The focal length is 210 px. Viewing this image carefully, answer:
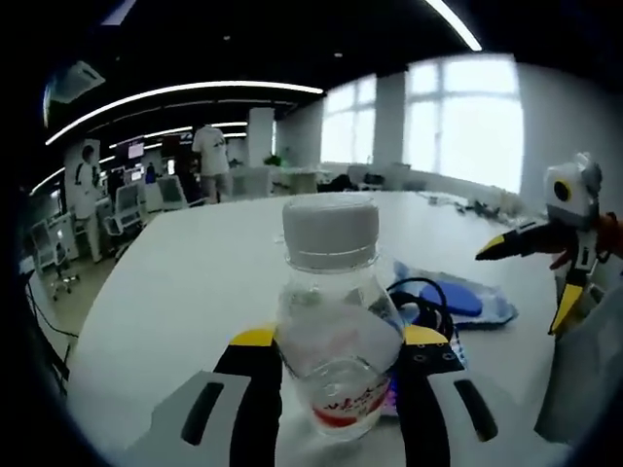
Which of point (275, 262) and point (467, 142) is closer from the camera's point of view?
point (275, 262)

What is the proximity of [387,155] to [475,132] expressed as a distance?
1.475m

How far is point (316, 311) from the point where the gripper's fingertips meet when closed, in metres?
0.062

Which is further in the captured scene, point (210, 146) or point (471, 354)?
point (210, 146)

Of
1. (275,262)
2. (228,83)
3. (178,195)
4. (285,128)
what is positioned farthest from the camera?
(285,128)

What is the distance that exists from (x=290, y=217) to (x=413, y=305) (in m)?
0.221

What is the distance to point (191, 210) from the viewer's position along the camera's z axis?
76.6 cm

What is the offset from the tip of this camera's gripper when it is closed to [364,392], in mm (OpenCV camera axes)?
(16, 14, -55)

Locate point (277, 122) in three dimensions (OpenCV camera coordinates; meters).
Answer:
(-1.703, -3.672, 5.541)

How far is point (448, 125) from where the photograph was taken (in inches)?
80.16

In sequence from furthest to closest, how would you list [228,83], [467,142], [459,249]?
[228,83] → [467,142] → [459,249]

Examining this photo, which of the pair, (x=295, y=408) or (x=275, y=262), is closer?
(x=295, y=408)

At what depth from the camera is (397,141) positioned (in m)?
2.768

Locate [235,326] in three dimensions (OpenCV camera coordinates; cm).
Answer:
(-12.5, 11.1, 22.8)

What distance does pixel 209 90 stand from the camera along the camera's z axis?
3.165 metres

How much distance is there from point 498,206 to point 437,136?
59.18 inches

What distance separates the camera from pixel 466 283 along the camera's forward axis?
1.024ft

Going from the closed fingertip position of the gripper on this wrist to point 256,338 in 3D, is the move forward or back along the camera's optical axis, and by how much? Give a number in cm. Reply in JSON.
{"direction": "back", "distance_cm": 3.5}

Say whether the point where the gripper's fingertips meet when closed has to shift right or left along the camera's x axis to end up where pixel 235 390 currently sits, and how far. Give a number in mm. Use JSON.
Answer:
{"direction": "left", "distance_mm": 30}

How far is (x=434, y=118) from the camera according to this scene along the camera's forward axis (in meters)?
2.162

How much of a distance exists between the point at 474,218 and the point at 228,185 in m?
2.326

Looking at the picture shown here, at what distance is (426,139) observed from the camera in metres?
2.363

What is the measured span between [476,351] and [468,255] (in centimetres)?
34.9

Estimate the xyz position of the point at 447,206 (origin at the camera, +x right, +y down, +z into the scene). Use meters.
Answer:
(0.684, -0.198, 1.090)

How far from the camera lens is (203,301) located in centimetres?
26.3

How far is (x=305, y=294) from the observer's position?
7.0cm

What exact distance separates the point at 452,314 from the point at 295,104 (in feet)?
19.901
